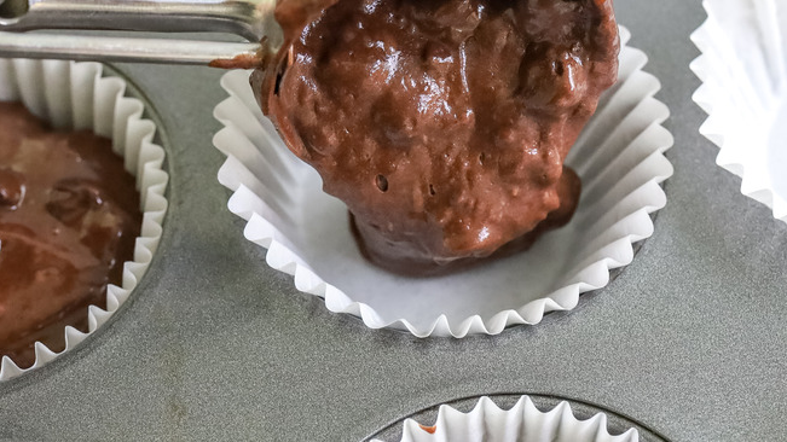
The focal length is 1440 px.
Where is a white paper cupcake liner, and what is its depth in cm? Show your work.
Location: (479, 290)
Opposite edges: (247, 232), (664, 203)
Size in the image = √((664 − 247)² + (232 − 203)²) = 418 px
True size ≈ 6.5 cm
Depth = focal length × true size / size in the image = 1440 × 6.5 / 418 = 22.4 cm
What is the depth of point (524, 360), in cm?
20.1
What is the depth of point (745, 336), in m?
0.203
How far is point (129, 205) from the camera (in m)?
0.228
